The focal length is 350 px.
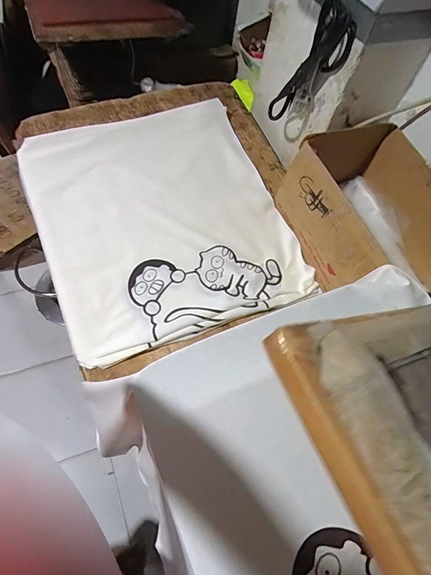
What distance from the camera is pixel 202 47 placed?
1.198 metres

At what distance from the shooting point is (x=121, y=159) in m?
0.828

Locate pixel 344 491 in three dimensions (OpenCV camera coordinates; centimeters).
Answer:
(8.1, 13.0, 22.7)

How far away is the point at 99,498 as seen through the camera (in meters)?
1.237

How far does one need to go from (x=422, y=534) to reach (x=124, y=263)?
0.630 meters

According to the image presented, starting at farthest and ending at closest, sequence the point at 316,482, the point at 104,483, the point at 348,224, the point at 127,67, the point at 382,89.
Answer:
the point at 104,483, the point at 127,67, the point at 382,89, the point at 348,224, the point at 316,482

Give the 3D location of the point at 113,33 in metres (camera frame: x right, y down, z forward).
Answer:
(-0.294, -0.725, 1.000)

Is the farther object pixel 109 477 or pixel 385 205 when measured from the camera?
pixel 109 477

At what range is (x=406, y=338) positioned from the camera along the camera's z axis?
336 millimetres

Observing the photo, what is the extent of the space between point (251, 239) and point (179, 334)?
11.08 inches

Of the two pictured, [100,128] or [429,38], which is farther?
[100,128]

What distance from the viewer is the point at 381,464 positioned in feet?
0.738

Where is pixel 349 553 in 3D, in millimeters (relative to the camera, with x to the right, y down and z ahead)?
(145, 290, 388)

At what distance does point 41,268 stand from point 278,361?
5.668ft

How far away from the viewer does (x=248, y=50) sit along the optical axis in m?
1.074

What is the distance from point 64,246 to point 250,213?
41.6cm

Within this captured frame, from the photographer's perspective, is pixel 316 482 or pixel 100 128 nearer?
pixel 316 482

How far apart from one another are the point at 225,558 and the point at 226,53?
143.2 cm

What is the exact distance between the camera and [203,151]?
88.5 cm

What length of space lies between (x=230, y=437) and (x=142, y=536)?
1.012 meters

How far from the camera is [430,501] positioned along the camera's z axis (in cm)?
21.7

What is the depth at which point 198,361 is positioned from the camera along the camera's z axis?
486 mm

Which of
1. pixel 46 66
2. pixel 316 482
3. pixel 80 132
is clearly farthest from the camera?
pixel 46 66
